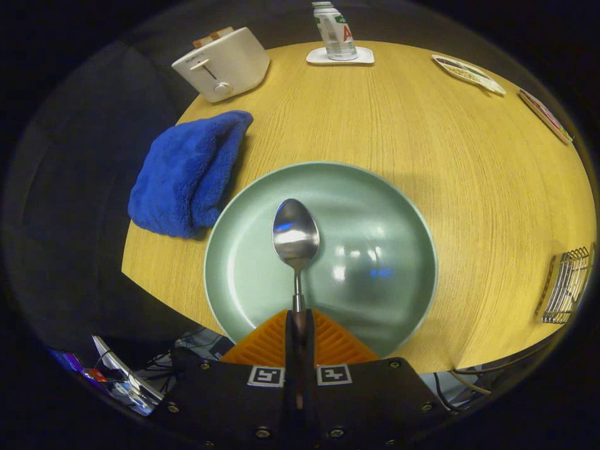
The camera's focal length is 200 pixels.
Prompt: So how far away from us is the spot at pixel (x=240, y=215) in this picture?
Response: 19.6 cm from the camera.

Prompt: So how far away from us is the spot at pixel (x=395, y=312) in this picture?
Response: 13.5 cm from the camera.

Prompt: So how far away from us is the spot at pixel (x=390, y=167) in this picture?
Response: 19.1 cm from the camera.

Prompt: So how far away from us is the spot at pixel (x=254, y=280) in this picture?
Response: 18.6 cm from the camera.

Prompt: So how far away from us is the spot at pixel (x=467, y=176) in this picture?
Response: 16.1 cm from the camera.

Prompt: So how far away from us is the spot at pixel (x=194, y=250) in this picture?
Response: 22.8 cm from the camera.

